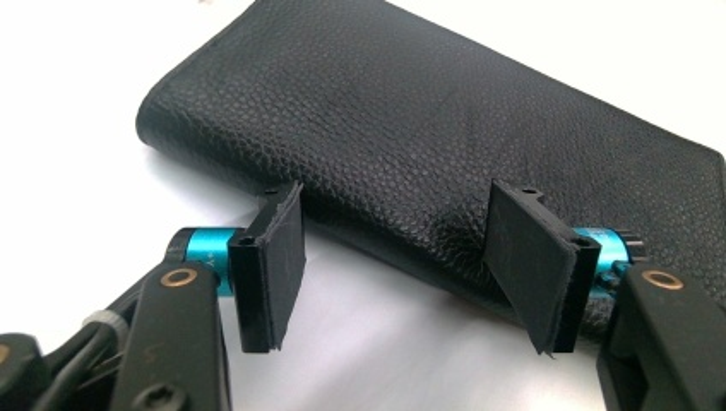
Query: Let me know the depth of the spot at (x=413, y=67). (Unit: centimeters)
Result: Somewhere near 16.4 cm.
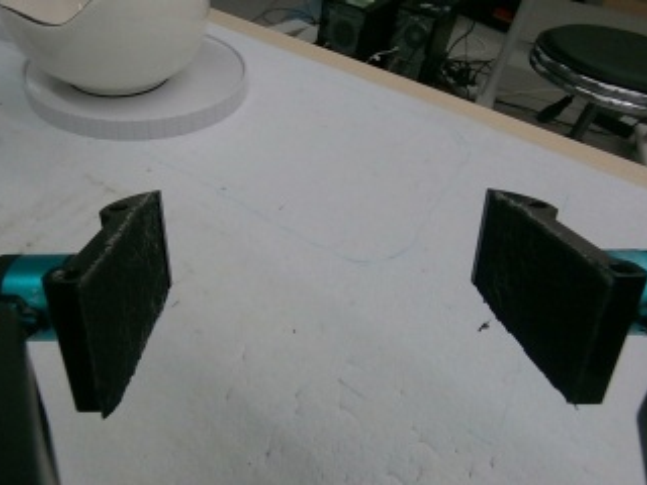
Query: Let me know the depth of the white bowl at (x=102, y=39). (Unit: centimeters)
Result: Somewhere near 24.5 cm.
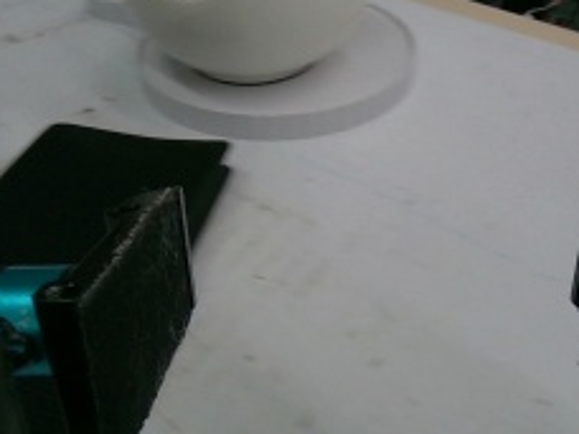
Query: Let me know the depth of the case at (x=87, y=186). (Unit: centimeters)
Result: Somewhere near 26.1 cm.
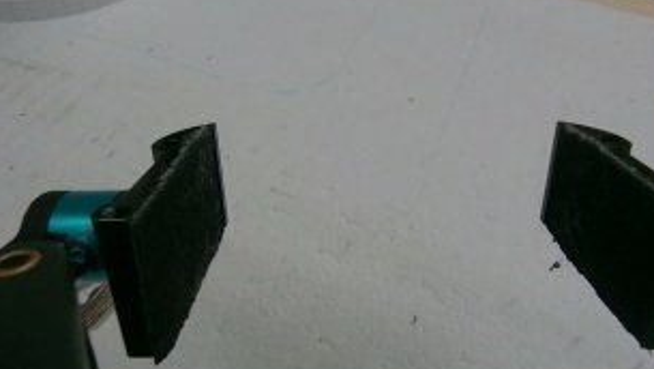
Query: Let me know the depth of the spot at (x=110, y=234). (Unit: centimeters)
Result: Somewhere near 7.2 cm.
